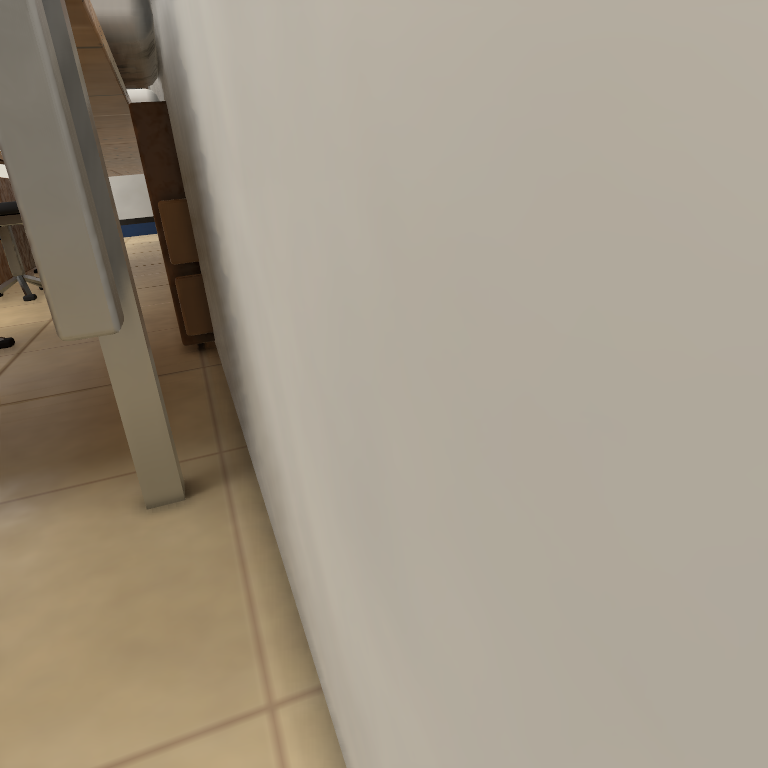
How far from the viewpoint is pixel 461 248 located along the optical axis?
92mm

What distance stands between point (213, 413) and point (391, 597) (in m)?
1.141

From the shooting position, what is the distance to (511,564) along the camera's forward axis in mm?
98

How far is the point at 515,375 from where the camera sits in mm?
84

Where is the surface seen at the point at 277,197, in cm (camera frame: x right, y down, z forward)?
(-4.6, -8.1, 24.1)

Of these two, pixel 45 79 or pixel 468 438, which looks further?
pixel 45 79

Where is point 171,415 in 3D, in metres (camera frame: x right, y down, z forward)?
(-0.488, 0.072, 1.275)

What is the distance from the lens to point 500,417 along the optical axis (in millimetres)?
91

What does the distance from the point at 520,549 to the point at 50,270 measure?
67.8 centimetres

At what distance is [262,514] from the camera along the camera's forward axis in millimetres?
854

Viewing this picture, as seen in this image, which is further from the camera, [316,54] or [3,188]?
[3,188]

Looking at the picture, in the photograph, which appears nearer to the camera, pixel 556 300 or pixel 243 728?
pixel 556 300

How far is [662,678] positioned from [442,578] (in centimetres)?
7.3

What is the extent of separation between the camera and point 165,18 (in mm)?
765

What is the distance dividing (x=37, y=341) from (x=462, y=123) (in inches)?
95.63

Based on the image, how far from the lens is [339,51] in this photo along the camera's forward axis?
129 mm

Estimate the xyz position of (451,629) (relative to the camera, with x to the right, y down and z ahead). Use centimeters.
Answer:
(1.7, 6.1, 13.7)

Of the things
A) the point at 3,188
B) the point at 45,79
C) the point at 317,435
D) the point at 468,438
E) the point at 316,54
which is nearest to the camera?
the point at 468,438

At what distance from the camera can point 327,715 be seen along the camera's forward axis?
0.523 metres

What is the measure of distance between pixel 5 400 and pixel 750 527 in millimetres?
1775

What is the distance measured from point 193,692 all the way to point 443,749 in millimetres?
490

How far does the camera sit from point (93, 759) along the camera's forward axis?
0.503 metres

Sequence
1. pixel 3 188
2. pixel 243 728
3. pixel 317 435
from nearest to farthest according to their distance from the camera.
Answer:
pixel 317 435 < pixel 243 728 < pixel 3 188
